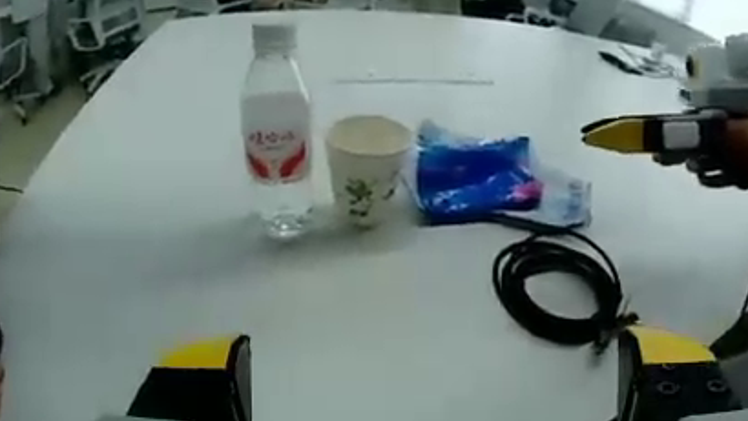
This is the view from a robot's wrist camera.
Suppose someone rolled the blue tissue pack directly at the paper cup. Would it head toward the left or right of the photo? -> left
Suppose the camera faces due south. Is the blue tissue pack on the west or east side of the paper cup? -> west
